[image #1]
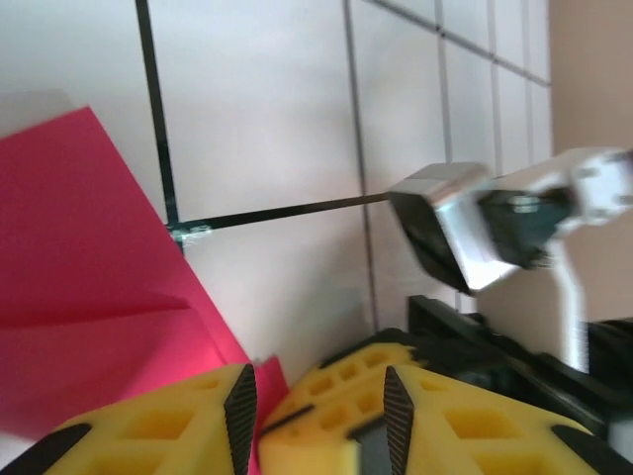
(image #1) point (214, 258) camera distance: 13.1 cm
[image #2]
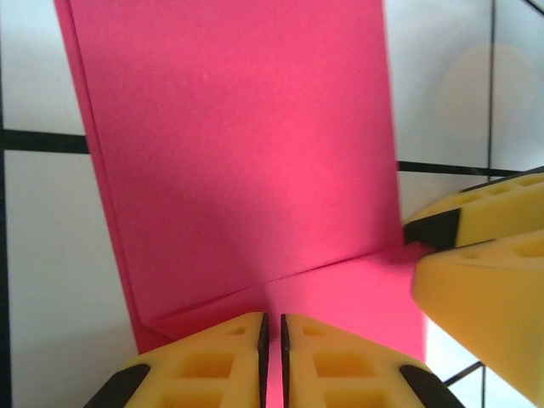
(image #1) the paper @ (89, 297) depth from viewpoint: 10.2 cm
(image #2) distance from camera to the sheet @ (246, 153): 9.2 cm
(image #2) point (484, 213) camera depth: 12.1 cm
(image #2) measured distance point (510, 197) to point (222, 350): 11.1 cm
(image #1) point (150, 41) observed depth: 11.4 cm
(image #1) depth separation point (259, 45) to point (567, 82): 35.2 cm
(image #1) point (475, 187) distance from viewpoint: 12.3 cm
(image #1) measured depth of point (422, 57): 23.4 cm
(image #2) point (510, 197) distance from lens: 11.8 cm
